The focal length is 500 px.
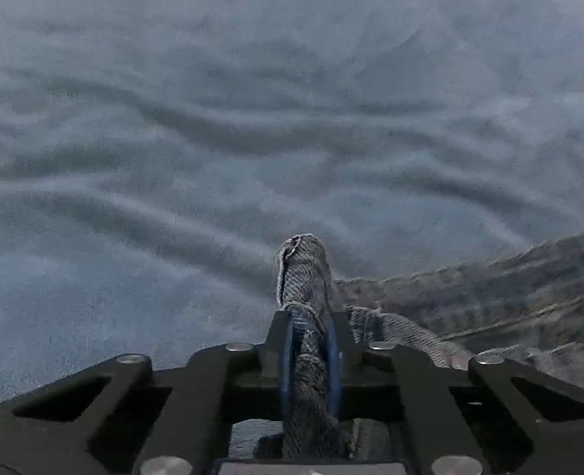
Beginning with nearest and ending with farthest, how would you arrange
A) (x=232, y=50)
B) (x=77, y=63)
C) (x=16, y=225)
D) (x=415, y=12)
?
(x=16, y=225), (x=77, y=63), (x=232, y=50), (x=415, y=12)

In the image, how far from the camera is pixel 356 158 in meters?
0.310

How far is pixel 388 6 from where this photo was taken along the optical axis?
0.461 metres

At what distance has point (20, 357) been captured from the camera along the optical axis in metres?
0.151

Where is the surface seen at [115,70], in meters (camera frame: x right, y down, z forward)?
(-0.129, -0.118, 0.326)

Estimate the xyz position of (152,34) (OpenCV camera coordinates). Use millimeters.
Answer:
(-118, -167, 376)

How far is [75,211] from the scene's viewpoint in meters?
0.225

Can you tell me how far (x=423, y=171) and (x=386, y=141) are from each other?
0.117 feet

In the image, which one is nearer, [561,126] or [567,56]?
[561,126]

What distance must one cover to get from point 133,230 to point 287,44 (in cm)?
23.9

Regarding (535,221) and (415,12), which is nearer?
(535,221)

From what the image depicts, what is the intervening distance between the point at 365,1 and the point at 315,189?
28.7 cm

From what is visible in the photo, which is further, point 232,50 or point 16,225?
point 232,50

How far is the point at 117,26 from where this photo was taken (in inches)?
14.63

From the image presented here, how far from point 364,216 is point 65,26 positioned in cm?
29.2

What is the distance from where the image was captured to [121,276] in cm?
20.6

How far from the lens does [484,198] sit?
0.292 metres

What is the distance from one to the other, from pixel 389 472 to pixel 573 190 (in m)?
0.304

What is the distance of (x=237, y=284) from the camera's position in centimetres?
22.5

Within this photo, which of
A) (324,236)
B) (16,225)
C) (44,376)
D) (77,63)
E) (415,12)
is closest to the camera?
(44,376)

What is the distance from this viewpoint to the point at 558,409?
0.259ft

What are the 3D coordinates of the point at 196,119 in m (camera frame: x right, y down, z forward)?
(-0.062, -0.075, 0.309)

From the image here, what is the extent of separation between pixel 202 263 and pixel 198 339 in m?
0.050
